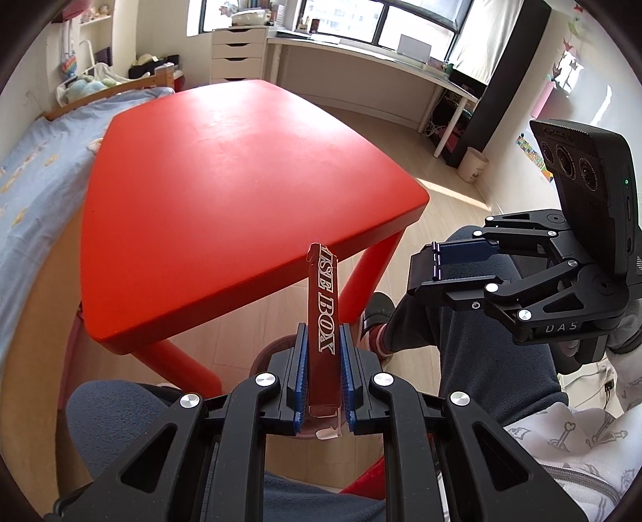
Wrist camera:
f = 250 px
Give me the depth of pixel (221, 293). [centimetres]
21.7 cm

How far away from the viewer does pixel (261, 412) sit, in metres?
0.067 m

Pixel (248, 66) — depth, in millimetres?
1050 mm

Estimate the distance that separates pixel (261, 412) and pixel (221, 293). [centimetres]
17.0 cm

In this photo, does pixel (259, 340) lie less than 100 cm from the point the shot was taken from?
yes

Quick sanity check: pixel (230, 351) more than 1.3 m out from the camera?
no

